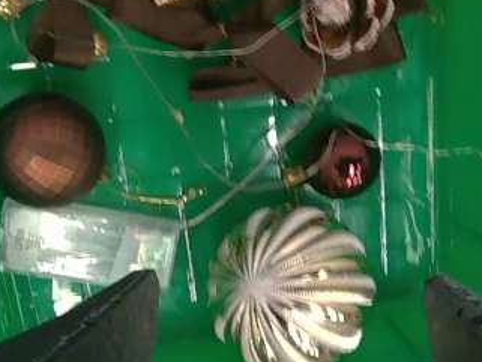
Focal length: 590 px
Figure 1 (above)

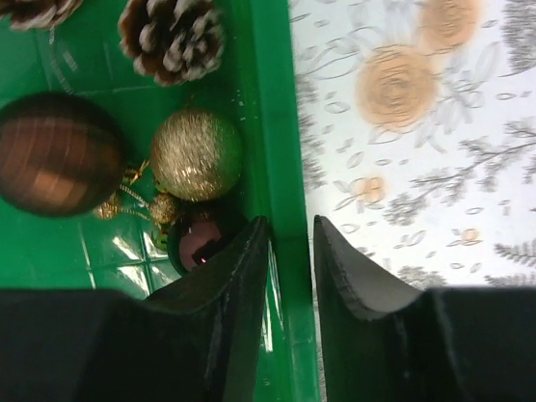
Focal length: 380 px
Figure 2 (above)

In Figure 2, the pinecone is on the left.
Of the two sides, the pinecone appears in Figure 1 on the right.
